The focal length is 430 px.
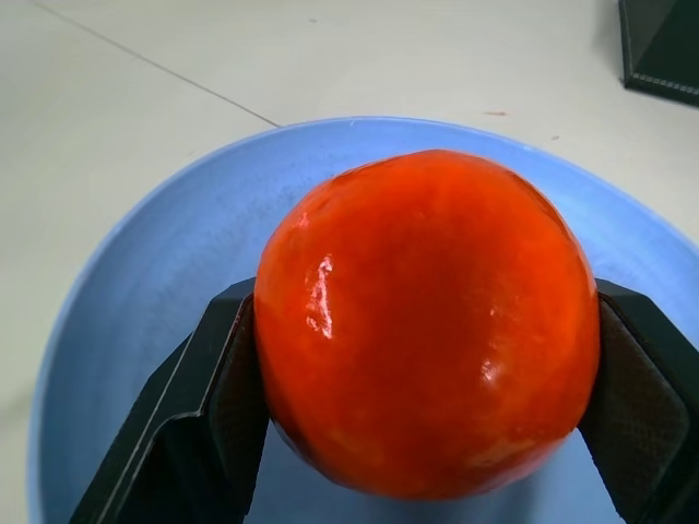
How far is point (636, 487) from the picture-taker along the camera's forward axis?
0.064 metres

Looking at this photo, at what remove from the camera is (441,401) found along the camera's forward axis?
0.200ft

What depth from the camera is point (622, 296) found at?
0.241 ft

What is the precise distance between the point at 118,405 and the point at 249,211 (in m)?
0.080

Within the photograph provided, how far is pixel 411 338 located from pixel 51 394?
92 millimetres

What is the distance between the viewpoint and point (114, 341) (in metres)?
0.121

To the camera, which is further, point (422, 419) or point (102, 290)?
point (102, 290)

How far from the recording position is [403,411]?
0.061 metres

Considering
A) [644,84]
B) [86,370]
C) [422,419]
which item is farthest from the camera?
[644,84]

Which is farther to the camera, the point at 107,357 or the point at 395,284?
the point at 107,357

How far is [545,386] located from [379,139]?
14.0 centimetres

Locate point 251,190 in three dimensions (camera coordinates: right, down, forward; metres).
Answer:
(-0.035, -0.028, 0.165)

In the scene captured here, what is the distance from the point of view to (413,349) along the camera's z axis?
0.062 metres

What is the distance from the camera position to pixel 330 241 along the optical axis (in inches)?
2.59

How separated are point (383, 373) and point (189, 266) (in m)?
0.103

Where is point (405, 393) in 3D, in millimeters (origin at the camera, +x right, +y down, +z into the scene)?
(9, 19, 61)

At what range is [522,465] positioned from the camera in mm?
66

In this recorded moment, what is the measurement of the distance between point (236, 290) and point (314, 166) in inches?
4.18

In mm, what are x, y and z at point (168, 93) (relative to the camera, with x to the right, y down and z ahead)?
(-102, -99, 248)

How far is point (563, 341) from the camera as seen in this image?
0.064 m

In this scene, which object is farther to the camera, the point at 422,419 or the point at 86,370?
the point at 86,370

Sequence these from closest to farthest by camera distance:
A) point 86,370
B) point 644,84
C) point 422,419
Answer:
point 422,419
point 86,370
point 644,84

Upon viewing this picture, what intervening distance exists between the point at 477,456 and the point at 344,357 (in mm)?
24
